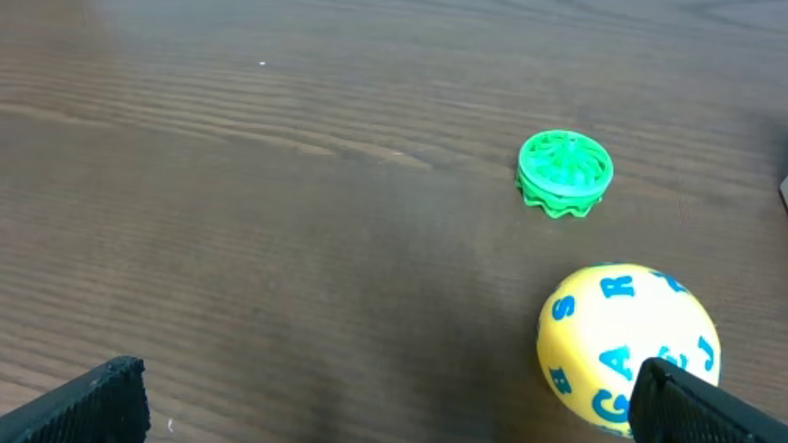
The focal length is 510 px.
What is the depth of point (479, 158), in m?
0.322
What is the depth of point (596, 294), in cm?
18.5
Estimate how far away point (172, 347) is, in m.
0.239
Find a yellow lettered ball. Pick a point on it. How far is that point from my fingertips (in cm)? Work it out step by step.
Where the fingertips would meet: at (376, 386), depth: about 9.5 cm
Yellow lettered ball: at (621, 315), depth: about 17.7 cm
Forward = object depth - fingertip depth = 17.7 - 9.5 = 8.2 cm
Right of the fingertips: about 8.5 cm
Down from the fingertips: about 0.4 cm
Total distance = sqrt(forward^2 + right^2 + down^2) = sqrt(8.2^2 + 8.5^2 + 0.4^2) = 11.8 cm
